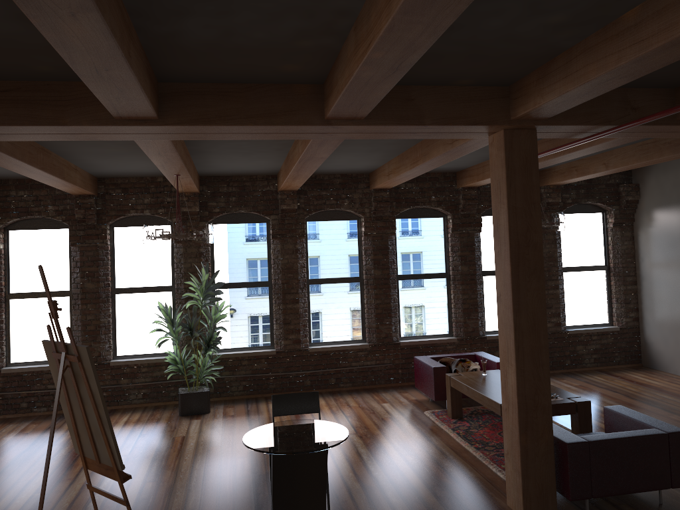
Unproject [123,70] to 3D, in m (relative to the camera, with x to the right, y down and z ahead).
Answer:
(-1.11, -0.81, 3.02)

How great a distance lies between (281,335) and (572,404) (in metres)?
4.55

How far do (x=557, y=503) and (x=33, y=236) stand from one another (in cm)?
770

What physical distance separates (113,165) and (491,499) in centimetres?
584

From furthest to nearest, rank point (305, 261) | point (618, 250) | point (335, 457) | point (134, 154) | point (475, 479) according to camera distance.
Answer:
point (618, 250) > point (305, 261) > point (134, 154) > point (335, 457) > point (475, 479)

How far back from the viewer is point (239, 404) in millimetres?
8542

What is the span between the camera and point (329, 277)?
31.0ft

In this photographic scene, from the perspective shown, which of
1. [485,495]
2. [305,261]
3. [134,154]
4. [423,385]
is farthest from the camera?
[305,261]

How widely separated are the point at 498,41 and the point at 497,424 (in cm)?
498

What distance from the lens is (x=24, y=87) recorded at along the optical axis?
3983mm

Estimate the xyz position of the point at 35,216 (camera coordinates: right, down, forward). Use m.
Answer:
(-4.39, -0.17, 8.49)

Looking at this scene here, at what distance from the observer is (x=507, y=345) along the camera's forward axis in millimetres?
4762

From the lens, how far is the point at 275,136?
466 centimetres

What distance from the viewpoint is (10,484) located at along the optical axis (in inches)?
227

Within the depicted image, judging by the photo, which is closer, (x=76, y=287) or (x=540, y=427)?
(x=540, y=427)

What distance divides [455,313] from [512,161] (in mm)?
5324

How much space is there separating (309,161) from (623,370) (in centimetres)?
694

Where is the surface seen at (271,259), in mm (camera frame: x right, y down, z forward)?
(-1081, 495, 9252)

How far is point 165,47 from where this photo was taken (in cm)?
347

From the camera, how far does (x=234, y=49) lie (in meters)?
3.54

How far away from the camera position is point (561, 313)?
32.5ft

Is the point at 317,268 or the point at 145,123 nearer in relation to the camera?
the point at 145,123

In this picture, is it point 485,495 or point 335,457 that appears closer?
point 485,495
